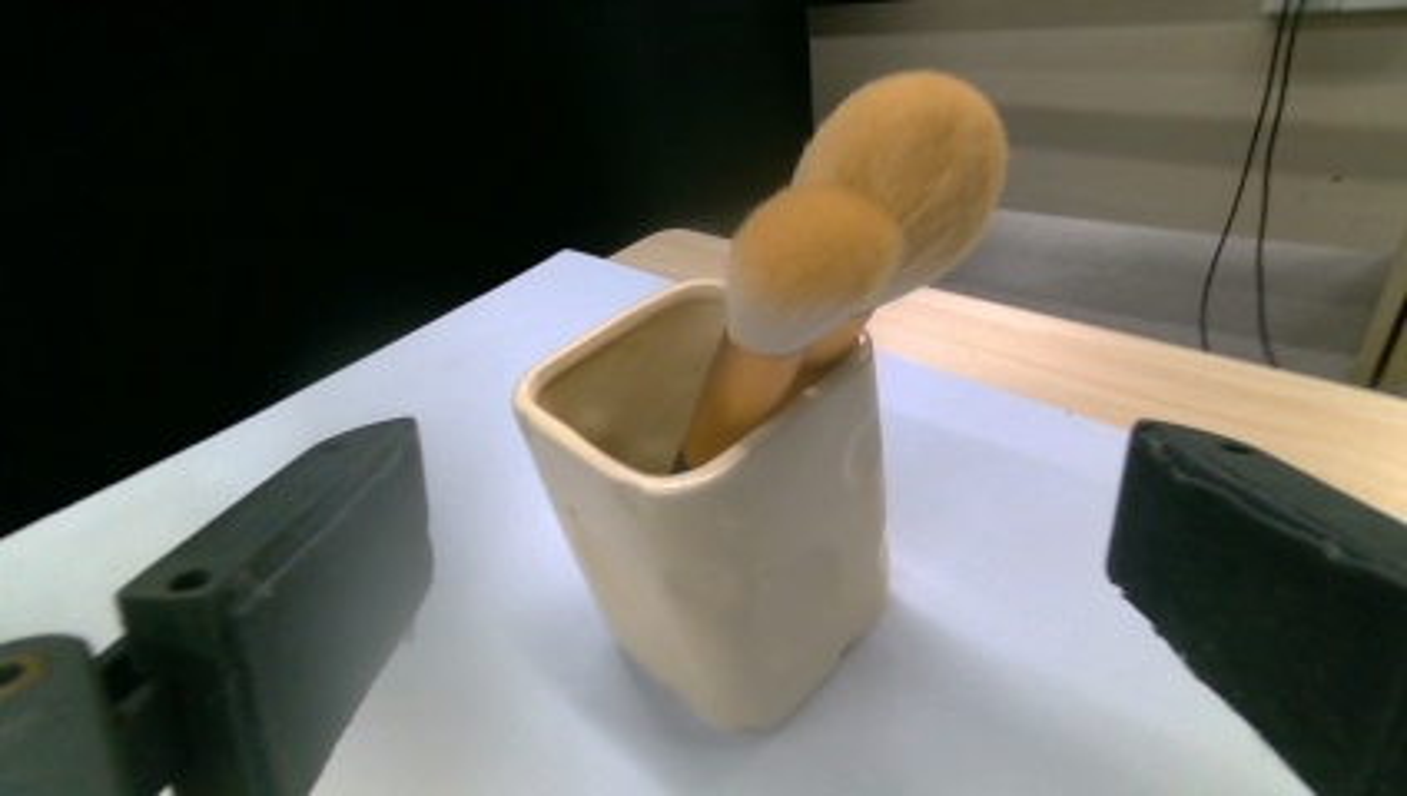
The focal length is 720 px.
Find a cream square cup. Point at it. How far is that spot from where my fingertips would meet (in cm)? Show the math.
Where the fingertips would meet: pixel (759, 438), depth ~ 11.2 cm
Cream square cup: pixel (731, 552), depth ~ 17.0 cm
Ahead = object depth - fingertip depth = 17.0 - 11.2 = 5.8 cm
Right of the fingertips ~ -0.2 cm
Down from the fingertips ~ 3.0 cm
Straight-line distance = sqrt(ahead**2 + right**2 + down**2) = sqrt(5.8**2 + (-0.2)**2 + 3.0**2) = 6.5 cm
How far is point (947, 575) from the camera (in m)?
0.252
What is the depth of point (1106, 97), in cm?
117.8
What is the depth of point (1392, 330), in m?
1.081
